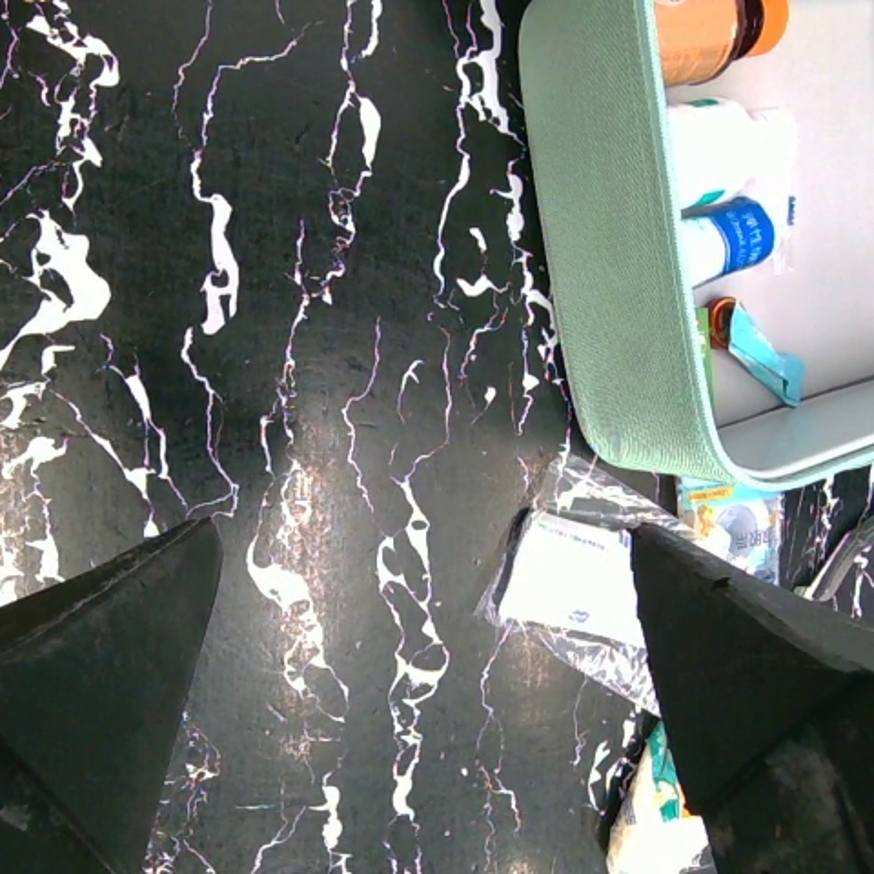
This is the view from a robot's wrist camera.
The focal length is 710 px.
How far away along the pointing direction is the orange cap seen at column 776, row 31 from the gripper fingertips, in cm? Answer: 25.9
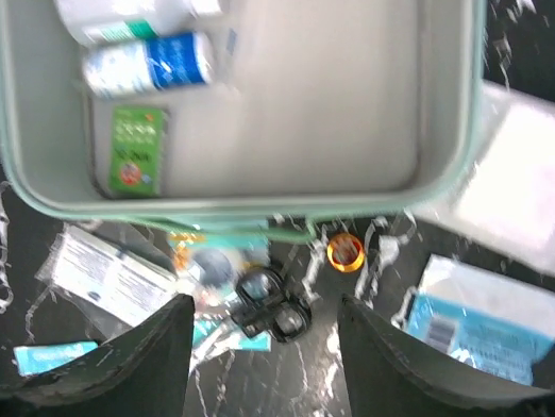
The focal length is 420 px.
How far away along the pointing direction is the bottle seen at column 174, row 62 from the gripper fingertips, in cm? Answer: 17.8
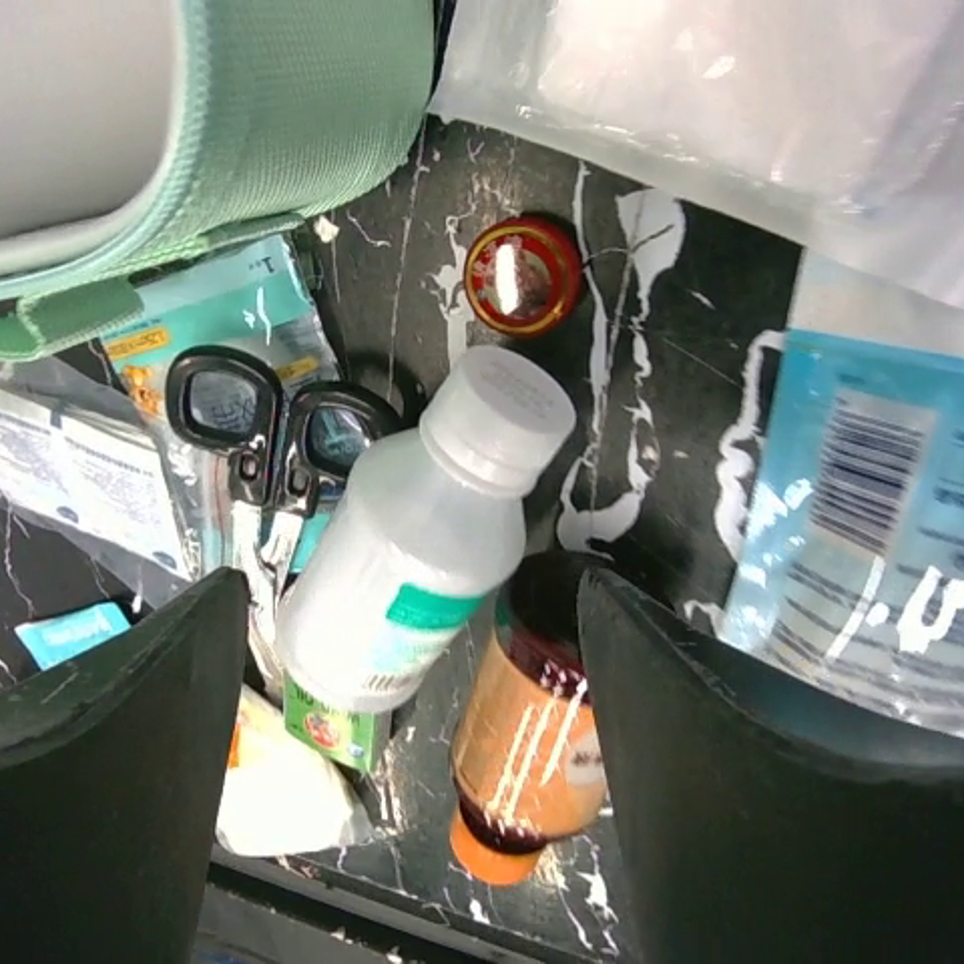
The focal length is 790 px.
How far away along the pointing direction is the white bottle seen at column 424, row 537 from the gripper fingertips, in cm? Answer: 2.3
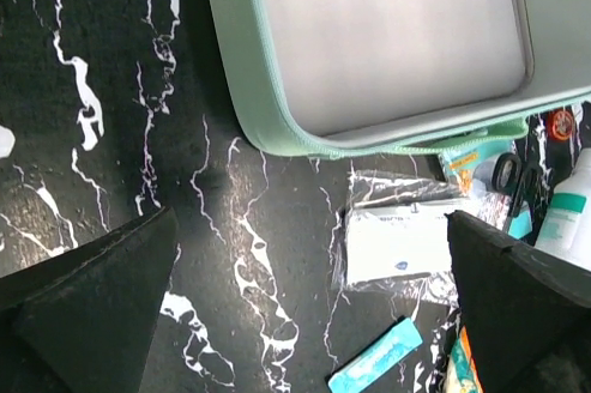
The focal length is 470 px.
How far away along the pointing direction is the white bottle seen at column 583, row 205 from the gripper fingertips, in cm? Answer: 12.3
